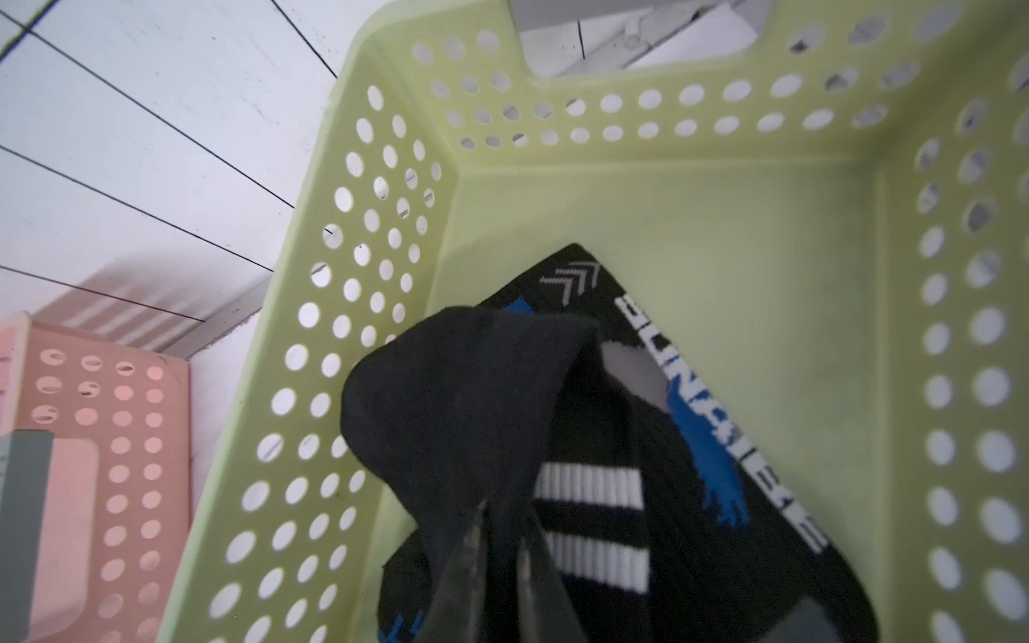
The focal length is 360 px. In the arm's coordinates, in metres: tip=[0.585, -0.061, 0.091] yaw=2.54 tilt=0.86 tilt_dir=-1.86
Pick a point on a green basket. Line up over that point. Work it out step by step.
Green basket: at (724, 223)
Spot straight below the gripper: (553, 501)
Gap right in the image: about 0.081 m
Gap up in the image: about 0.106 m
Image right, in the arm's axes = (cos(yaw), sin(yaw)) = (cos(2.54), sin(2.54)) = (-0.824, 0.566)
Image up, in the arm's axes = (-sin(yaw), cos(yaw)) = (-0.566, -0.824)
Move = gap right * image right + gap up * image up = 0.081 * (-0.824, 0.566) + 0.106 * (-0.566, -0.824) = (-0.127, -0.041) m
Goal = tip + move = (0.585, -0.061) + (-0.127, -0.041) = (0.458, -0.102) m
Length of the move = sqrt((-0.127)^2 + (-0.041)^2) = 0.133 m
Lined up already (within 0.02 m)? 0.133 >= 0.02, so no
